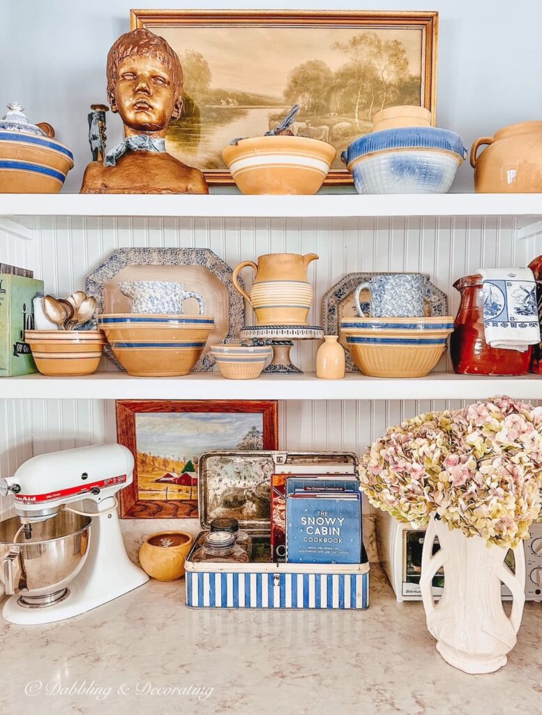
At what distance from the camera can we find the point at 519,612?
84 centimetres

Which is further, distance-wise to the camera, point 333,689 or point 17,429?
point 17,429

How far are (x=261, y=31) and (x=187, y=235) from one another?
0.46 m

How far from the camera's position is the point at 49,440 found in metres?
1.20

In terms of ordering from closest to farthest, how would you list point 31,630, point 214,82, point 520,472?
point 520,472 < point 31,630 < point 214,82

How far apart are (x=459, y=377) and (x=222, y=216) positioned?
0.55 m

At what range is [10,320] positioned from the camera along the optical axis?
99 cm

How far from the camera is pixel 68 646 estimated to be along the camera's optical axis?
88 cm

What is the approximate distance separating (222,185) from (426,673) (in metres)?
1.00

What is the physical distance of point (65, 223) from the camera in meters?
1.11

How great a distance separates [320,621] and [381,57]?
1154 mm

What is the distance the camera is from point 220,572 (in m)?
0.98

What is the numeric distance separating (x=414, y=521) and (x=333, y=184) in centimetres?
71

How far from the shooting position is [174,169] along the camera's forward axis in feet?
3.27

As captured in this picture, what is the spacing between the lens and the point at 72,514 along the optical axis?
1.08 metres

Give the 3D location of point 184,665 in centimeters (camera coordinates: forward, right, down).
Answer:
(83, -14, 50)

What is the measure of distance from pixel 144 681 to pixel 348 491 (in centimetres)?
48

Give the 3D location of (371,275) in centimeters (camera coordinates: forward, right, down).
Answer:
(116, 23, -19)

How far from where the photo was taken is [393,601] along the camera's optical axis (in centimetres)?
101

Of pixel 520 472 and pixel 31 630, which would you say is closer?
pixel 520 472

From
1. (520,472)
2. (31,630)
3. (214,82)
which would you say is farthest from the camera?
(214,82)

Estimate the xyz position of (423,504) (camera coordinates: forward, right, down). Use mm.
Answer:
(792, 236, 227)

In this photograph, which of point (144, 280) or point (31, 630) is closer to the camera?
point (31, 630)
